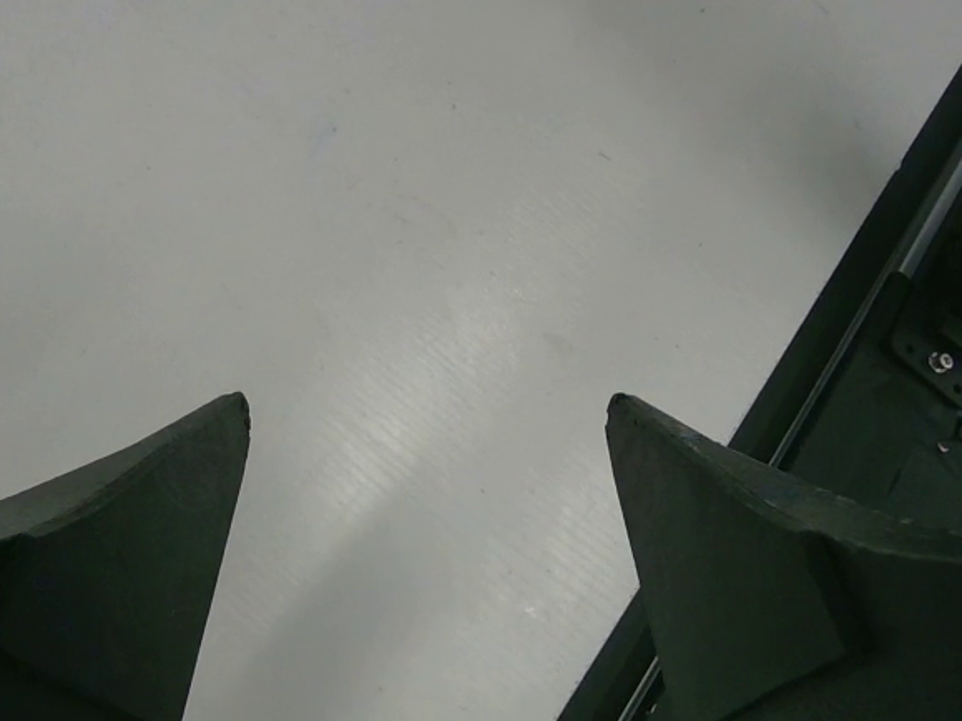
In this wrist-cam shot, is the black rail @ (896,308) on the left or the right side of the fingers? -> Right, that's it.
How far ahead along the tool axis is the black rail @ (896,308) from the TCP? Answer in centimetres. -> Estimated 20.6 cm.
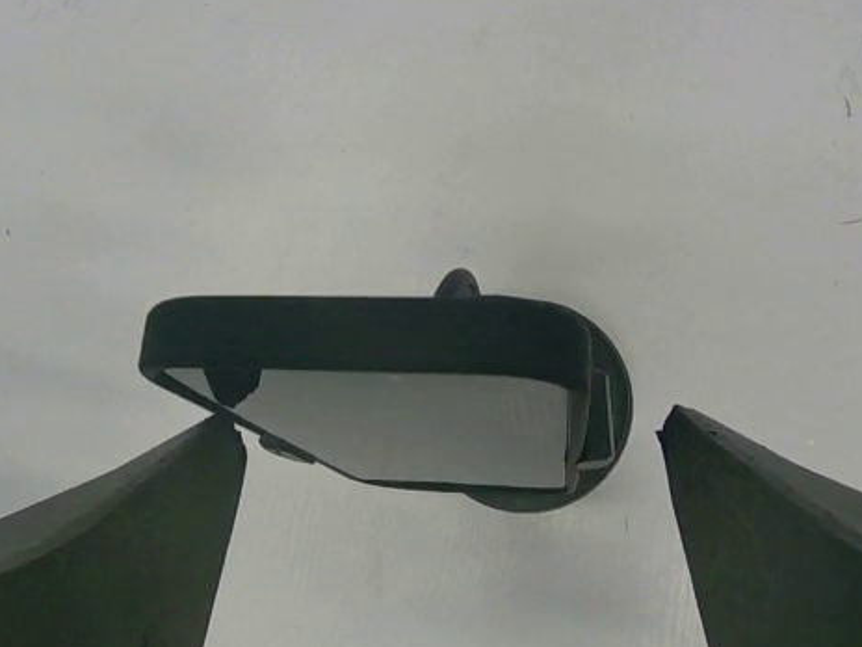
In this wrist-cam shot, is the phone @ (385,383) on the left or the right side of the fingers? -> Left, that's it.
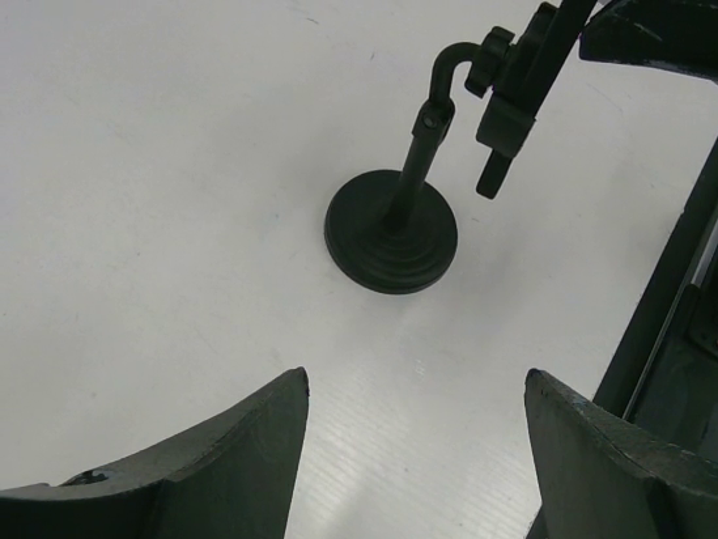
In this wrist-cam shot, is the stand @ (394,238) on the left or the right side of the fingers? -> Left, that's it.
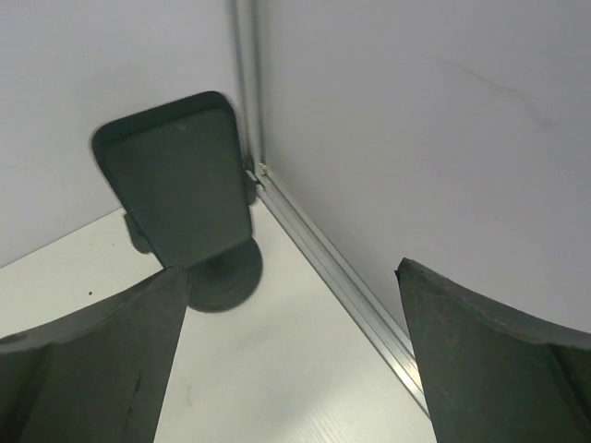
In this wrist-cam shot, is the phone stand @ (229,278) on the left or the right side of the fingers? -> Left, that's it.
